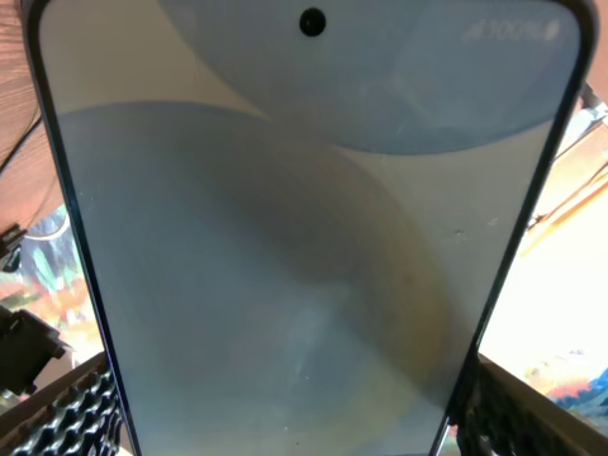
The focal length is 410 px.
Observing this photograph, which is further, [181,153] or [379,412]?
[379,412]

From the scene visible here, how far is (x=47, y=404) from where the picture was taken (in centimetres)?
6.3

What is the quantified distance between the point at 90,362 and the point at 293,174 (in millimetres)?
56

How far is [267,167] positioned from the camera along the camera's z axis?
0.065 m

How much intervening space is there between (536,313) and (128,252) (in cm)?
133.0

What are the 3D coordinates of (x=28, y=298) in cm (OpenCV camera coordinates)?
(-80.1, 20.5, 113.6)

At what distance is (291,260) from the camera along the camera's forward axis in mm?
73

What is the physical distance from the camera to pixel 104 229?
0.225ft

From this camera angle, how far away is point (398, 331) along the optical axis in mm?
81

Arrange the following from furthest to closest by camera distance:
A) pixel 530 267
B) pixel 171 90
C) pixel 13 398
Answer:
pixel 530 267 > pixel 13 398 > pixel 171 90

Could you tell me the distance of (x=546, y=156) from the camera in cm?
6.5

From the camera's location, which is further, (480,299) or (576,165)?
(576,165)

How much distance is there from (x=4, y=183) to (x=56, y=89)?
19.09 inches

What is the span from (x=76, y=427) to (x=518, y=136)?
0.087 meters

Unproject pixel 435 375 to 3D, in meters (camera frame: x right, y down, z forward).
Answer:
(0.027, 0.030, 0.087)

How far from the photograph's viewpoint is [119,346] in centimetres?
8.1

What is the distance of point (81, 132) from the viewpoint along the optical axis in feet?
0.200
